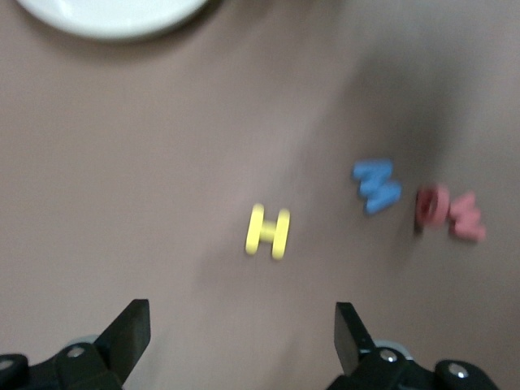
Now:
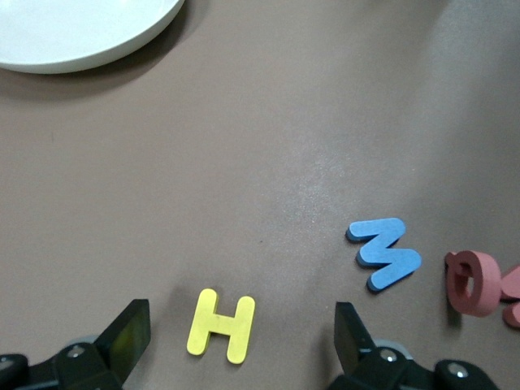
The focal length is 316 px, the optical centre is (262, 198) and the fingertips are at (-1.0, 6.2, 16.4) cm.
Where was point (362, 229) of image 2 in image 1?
[362, 169]
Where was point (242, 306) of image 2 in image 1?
[281, 217]
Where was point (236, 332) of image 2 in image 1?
[277, 238]
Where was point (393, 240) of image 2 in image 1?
[383, 177]
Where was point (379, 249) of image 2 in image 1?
[373, 183]
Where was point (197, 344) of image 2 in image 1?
[252, 248]
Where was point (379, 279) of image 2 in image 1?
[372, 206]
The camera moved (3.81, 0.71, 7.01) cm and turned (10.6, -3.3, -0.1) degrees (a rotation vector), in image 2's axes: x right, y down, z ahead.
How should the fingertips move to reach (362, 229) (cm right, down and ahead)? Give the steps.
Same point in image 1: (362, 169)
Lens distortion: small
Corrected for the turn = (362, 169) rotated by (-10.6, 3.3, 0.1) degrees = (382, 228)
Shift in x = 382 - 362 = 20 px
Pixels from centre = 382 - 262 = 120 px
Depth = (focal length · move right - pixels from centre · move ahead) / shift = (316 · 3.81 - 120 · 7.01) / 20 = (1203.96 - 841.2) / 20 = 362.76 / 20 = 18.1 cm
Right of the camera = (x - centre x) · depth / focal length = (362 - 262) · 18.1 / 316 = 5.7 cm
Down from the camera = (y - centre y) · depth / focal length = (229 - 198) · 18.1 / 316 = 1.8 cm
Offset = (right, down, depth) - fingertips = (5.7, 1.8, 18.1) - (-1.0, 6.2, 16.4) = (6.7, -4.4, 1.7) cm
Is that point where the fingertips would close? no
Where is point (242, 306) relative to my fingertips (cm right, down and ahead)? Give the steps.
Same point in image 1: (281, 217)
Lens distortion: small
Corrected for the turn = (281, 217) rotated by (-10.6, 3.3, 0.1) degrees = (300, 277)
Shift in x = 300 - 242 = 58 px
Pixels from centre = 300 - 262 = 38 px
Depth = (focal length · move right - pixels from centre · move ahead) / shift = (316 · 3.81 - 38 · 7.01) / 58 = (1203.96 - 266.38) / 58 = 937.58 / 58 = 16.2 cm
Right of the camera = (x - centre x) · depth / focal length = (242 - 262) · 16.2 / 316 = -1.0 cm
Down from the camera = (y - centre y) · depth / focal length = (306 - 198) · 16.2 / 316 = 5.5 cm
Offset = (right, down, depth) - fingertips = (-1.0, 5.5, 16.2) - (-1.0, 6.2, 16.4) = (0.0, -0.7, -0.2) cm
Is that point where the fingertips would close? yes
